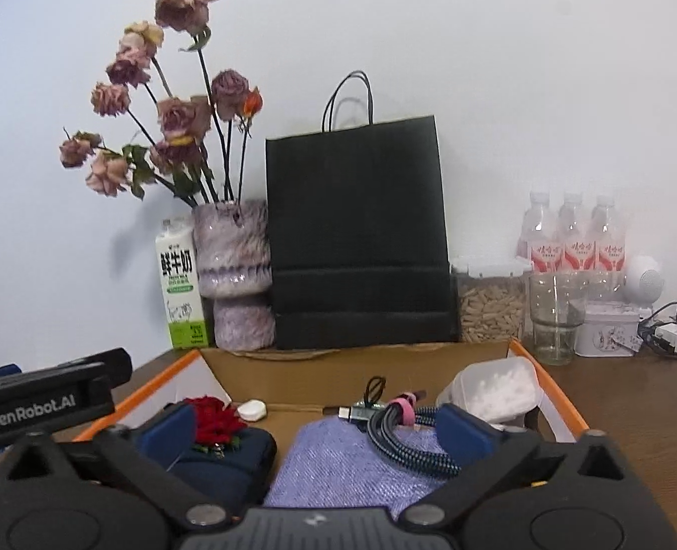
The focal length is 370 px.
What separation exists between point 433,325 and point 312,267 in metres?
0.188

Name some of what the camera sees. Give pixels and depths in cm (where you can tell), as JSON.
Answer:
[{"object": "orange-rimmed cardboard box", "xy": [548, 382], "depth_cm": 23.9}, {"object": "red rose", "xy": [216, 421], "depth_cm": 23.9}, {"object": "navy pouch", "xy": [236, 462], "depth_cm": 23.1}, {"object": "purple cloth", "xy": [342, 462], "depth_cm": 20.4}, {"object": "small white case", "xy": [252, 410], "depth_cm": 35.6}, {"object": "glass", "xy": [555, 321]}]

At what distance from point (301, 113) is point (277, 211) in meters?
0.205

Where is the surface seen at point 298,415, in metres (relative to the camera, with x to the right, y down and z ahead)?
(-0.041, 0.144, 0.364)

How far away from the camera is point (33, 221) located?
0.828m

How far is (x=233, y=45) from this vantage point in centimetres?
61.0

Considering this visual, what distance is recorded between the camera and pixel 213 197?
1.781 ft

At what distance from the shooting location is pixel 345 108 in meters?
0.590

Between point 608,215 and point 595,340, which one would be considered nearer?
point 595,340

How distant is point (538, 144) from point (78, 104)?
103.7 centimetres

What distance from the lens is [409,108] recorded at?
56.6 cm

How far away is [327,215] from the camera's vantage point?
0.519 meters

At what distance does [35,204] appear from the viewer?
816mm

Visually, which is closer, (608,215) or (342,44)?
(608,215)

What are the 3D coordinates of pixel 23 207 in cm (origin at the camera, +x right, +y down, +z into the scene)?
(-96.1, -24.6, 83.4)

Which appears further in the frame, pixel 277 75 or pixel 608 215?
pixel 277 75

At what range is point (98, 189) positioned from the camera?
0.467 m

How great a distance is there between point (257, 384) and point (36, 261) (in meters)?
0.964
